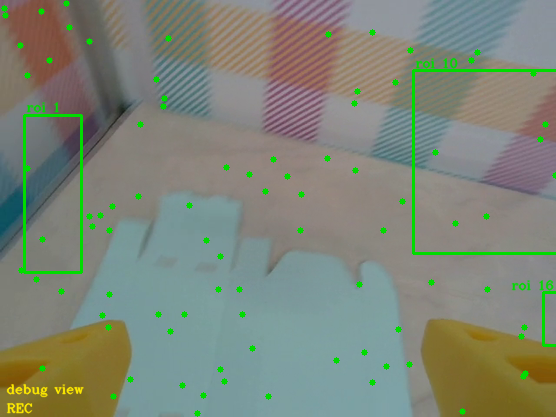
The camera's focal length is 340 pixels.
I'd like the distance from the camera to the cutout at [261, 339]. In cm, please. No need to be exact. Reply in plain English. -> The estimated depth of the cutout at [261, 339] from the camera is 33 cm.
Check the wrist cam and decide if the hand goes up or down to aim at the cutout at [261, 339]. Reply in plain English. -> The gripper, to aim squarely at the cutout at [261, 339], must move in the image down.
